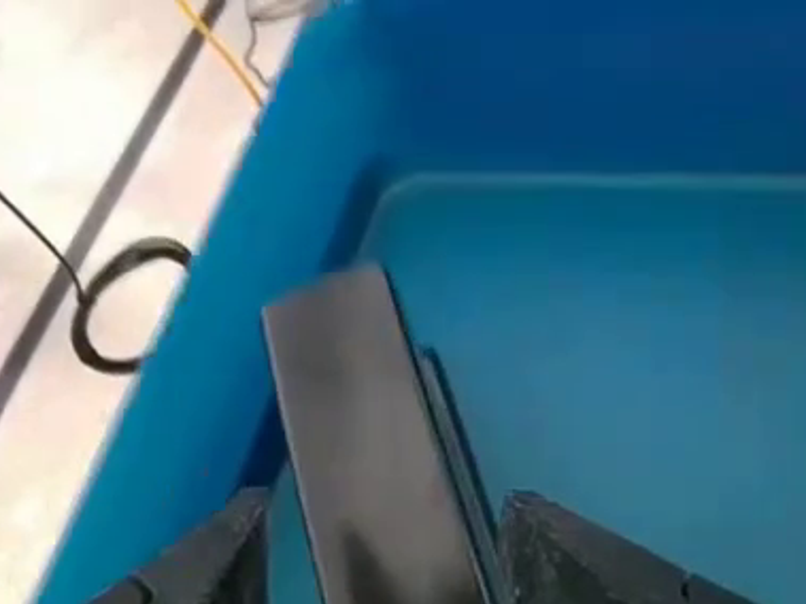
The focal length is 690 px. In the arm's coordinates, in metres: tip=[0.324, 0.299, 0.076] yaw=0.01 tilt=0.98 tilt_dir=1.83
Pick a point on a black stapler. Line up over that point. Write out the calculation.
Black stapler: at (379, 511)
Going straight down, the gripper lands at: (404, 544)
Gap right in the picture ≈ -0.004 m
Gap up in the picture ≈ 0.007 m
Picture right, in the arm's axes = (cos(yaw), sin(yaw)) = (cos(0.01), sin(0.01)) = (1.000, 0.010)
Picture up, in the arm's axes = (-sin(yaw), cos(yaw)) = (-0.010, 1.000)
Move = gap right × picture right + gap up × picture up = -0.004 × (1.000, 0.010) + 0.007 × (-0.010, 1.000) = (-0.004, 0.007) m
Target = tip + move = (0.324, 0.299) + (-0.004, 0.007) = (0.320, 0.306) m
Distance to move = √((-0.004)² + 0.007²) = 0.008 m
Lined up before the move (within 0.02 m)? 0.008 < 0.02, so yes
